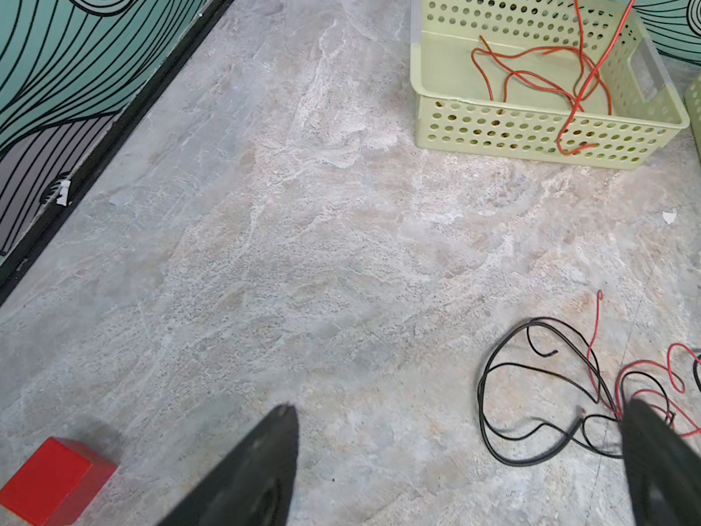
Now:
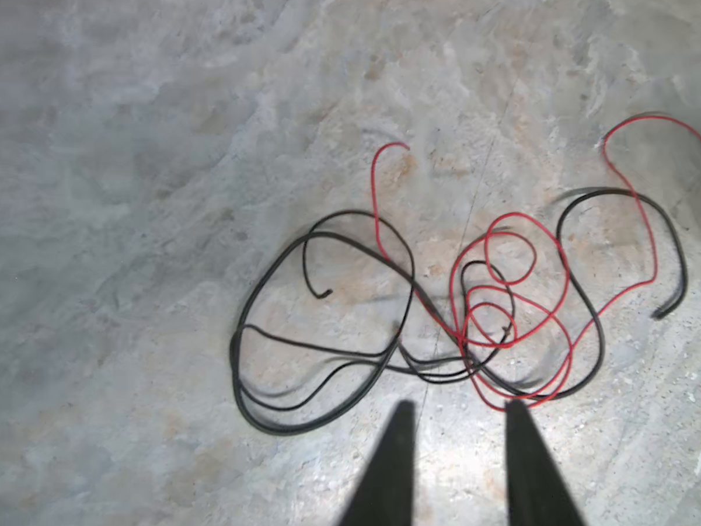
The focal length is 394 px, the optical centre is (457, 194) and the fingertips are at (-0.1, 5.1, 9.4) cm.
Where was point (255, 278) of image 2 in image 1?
[494, 342]
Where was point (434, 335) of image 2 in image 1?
[604, 424]
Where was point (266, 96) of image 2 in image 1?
[508, 237]
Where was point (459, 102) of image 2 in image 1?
[619, 269]
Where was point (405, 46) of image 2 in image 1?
[586, 229]
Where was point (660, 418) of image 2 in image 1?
out of view
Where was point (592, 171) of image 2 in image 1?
out of view
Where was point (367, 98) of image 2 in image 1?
[564, 252]
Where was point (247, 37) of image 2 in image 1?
[501, 204]
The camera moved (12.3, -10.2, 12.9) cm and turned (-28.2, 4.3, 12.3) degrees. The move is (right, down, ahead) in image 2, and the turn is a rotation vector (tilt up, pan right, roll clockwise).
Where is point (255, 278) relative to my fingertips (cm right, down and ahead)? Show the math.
Same point in image 1: (494, 342)
Lens distortion: small
With the camera's turn undone = (494, 342) rotated by (28.2, -4.3, -12.3) degrees = (471, 135)
Parallax in x = 471 - 255 = 216 px
Pixels from centre = 471 - 457 = 14 px
Depth = (focal length * move right - pixels from centre * move ahead) / parallax = (394 * 12.3 - 14 * 12.9) / 216 = (4846.2 - 180.6) / 216 = 4665.6 / 216 = 21.6 cm
Right of the camera ≈ -11.1 cm
Down from the camera ≈ 4.3 cm
From the fingertips = (right, down, depth) - fingertips = (-11.1, 4.3, 21.6) - (-0.1, 5.1, 9.4) = (-11.0, -0.8, 12.2) cm
Would closing now pinch that exact spot? no
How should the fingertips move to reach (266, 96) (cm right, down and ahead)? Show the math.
Same point in image 1: (508, 237)
Lens distortion: small
With the camera's turn undone = (508, 237) rotated by (28.2, -4.3, -12.3) degrees = (467, 27)
Parallax in x = 467 - 266 = 201 px
Pixels from centre = 467 - 457 = 10 px
Depth = (focal length * move right - pixels from centre * move ahead) / parallax = (394 * 12.3 - 10 * 12.9) / 201 = (4846.2 - 129) / 201 = 4717.2 / 201 = 23.5 cm
Right of the camera ≈ -11.4 cm
Down from the camera ≈ -5.5 cm
From the fingertips = (right, down, depth) - fingertips = (-11.4, -5.5, 23.5) - (-0.1, 5.1, 9.4) = (-11.3, -10.6, 14.1) cm
Would closing now pinch that exact spot? no
